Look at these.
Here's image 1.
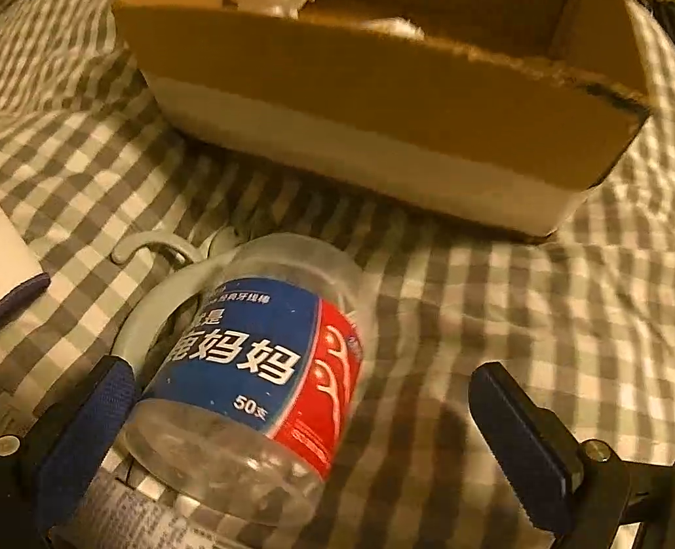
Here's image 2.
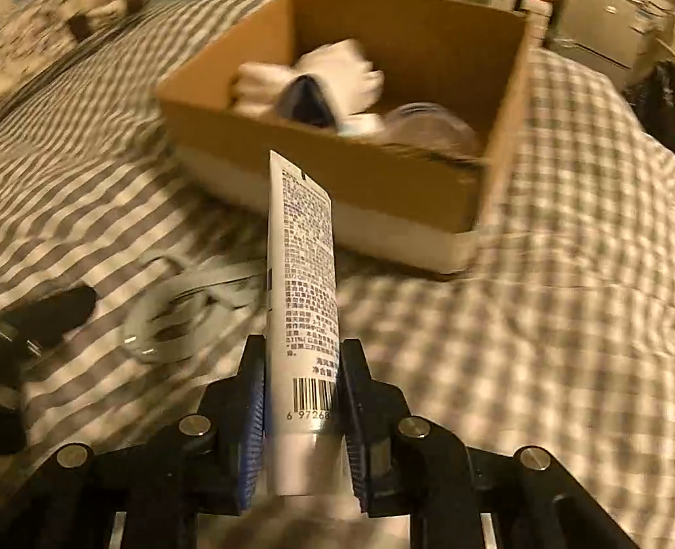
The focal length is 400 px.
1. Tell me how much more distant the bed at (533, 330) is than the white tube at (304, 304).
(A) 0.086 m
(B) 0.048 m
A
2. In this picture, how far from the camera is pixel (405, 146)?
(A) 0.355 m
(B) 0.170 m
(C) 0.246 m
B
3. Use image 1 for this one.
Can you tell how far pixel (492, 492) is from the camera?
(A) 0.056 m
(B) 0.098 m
B
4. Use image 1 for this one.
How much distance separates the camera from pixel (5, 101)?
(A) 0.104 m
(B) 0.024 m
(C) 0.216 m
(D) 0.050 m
C
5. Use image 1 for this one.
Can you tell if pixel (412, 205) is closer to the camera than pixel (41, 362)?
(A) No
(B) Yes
A
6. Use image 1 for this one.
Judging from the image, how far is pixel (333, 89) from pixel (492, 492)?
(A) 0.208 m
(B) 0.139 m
B
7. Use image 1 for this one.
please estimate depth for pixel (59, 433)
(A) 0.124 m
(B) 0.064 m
B
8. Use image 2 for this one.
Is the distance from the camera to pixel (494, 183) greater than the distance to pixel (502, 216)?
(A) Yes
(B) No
B
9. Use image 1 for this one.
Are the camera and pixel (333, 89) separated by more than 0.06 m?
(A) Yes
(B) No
A
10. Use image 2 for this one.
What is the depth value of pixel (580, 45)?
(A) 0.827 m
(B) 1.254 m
B
